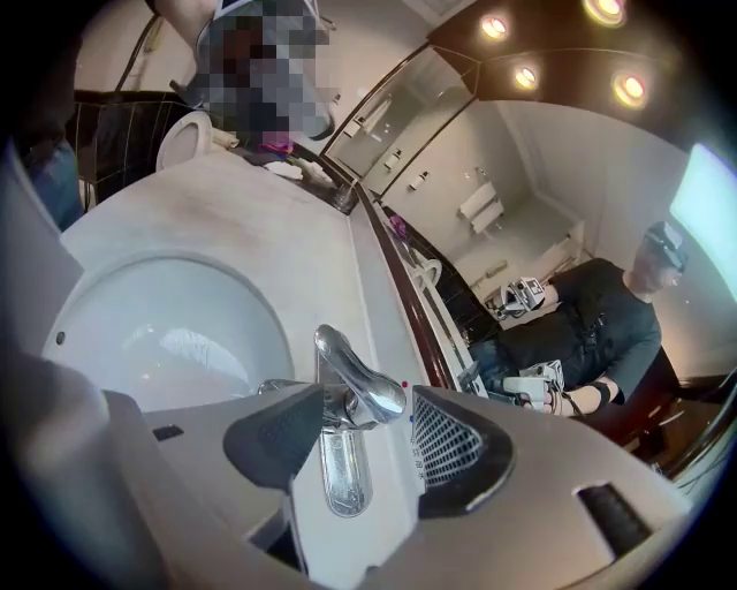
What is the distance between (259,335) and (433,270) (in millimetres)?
1540

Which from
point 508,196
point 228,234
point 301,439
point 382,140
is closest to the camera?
point 301,439

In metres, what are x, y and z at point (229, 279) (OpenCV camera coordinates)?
(-0.224, -0.030, 0.233)

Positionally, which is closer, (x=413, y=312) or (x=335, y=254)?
(x=413, y=312)

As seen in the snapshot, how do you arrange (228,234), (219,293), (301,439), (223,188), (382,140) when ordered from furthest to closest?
(382,140) > (223,188) > (228,234) > (219,293) > (301,439)

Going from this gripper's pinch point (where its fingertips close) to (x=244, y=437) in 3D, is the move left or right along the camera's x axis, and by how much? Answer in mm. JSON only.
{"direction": "left", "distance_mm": 39}

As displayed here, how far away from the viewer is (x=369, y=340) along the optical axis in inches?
13.70

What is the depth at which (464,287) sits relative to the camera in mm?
1684

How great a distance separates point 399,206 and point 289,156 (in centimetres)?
87.6

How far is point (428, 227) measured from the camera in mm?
1463

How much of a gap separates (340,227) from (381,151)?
0.877 m

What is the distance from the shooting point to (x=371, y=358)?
32.2cm

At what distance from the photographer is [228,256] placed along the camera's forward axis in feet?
0.811

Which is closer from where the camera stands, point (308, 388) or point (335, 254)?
point (308, 388)

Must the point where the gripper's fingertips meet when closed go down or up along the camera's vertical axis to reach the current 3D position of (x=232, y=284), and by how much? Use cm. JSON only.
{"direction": "up", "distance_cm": 7.5}

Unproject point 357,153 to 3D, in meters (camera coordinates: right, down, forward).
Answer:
(-0.087, -1.010, 1.010)

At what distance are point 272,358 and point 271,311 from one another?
7.5 centimetres

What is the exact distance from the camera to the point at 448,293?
1803 mm

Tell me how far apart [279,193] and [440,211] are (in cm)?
130.2

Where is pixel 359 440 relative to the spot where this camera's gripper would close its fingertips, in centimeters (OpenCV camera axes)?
(-0.7, 14.4, 9.4)

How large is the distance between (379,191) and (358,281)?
3.533ft

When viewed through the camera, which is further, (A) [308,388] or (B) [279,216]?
(B) [279,216]

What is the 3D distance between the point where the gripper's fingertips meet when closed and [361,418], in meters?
0.076

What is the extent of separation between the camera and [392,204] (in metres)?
1.292

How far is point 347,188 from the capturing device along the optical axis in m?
0.735

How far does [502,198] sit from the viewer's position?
4.115 ft

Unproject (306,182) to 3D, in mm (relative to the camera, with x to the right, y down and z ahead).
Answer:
(-302, -554, 716)
